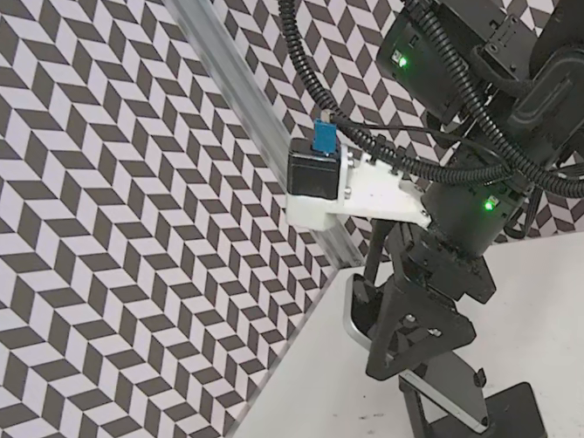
Input: Next: depth of the spot at pixel column 259, row 215 minus depth of the spot at pixel column 556, row 426.
Output: 406mm
Input: how much farther is the spot at pixel column 285, row 122 compared to the spot at pixel column 178, row 294
Output: 122mm
Input: What distance separates the spot at pixel column 573, row 293 from the camera?
Output: 553mm
Input: Find the depth of the spot at pixel column 254, row 55.
Output: 836mm
Input: What depth would a depth sensor at the camera report for the spot at pixel column 157, row 304?
Output: 727mm
Input: How far is it from the spot at pixel column 178, row 294 over to the spot at pixel column 556, row 426?
Output: 459mm
Input: Measure the spot at pixel column 573, row 293 to the spot at pixel column 259, row 215, straight line.
Output: 437mm
